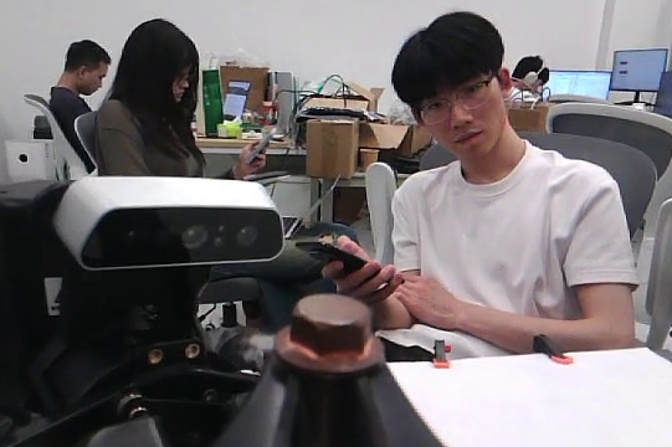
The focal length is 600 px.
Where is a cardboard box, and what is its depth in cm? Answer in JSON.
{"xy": [333, 139], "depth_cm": 201.5}
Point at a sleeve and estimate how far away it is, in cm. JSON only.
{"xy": [600, 257], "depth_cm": 86.5}
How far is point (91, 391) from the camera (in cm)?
18.3
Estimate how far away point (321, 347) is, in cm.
9.7
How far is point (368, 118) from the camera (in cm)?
214.4
